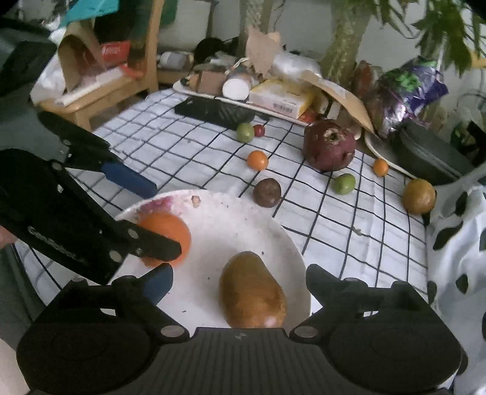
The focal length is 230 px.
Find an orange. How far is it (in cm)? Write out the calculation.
Pixel: (257, 159)
Endpoints: (248, 155), (267, 165)
Span in pixels = √((267 - 248)² + (165 - 155)²) = 21 px
Physical span ≈ 2.9 cm
Distance = focal length · physical span / span in pixels = 230 · 2.9 / 21 = 31.8 cm
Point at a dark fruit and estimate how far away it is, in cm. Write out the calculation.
Pixel: (267, 192)
Endpoints: (267, 178), (267, 207)
Span in pixels = 207 - 178 = 29 px
Physical span ≈ 3.4 cm
Distance = focal length · physical span / span in pixels = 230 · 3.4 / 29 = 27.0 cm
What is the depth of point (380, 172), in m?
0.315
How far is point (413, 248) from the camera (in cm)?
23.8
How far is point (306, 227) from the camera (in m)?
0.250
